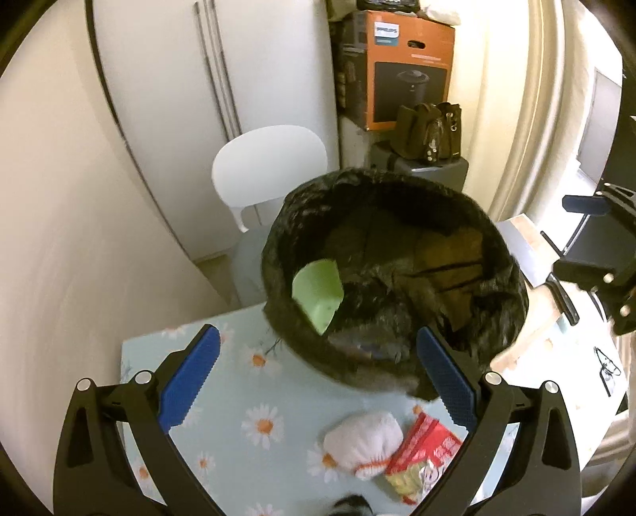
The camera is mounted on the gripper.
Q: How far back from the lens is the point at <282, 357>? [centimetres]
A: ~32.8 centimetres
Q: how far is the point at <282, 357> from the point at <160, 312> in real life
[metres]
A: ~0.476 metres
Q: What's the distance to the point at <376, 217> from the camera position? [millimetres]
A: ~335 millimetres
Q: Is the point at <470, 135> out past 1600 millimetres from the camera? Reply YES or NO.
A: NO
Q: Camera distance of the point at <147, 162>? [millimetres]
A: ~881 millimetres
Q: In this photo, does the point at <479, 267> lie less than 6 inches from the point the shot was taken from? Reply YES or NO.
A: NO
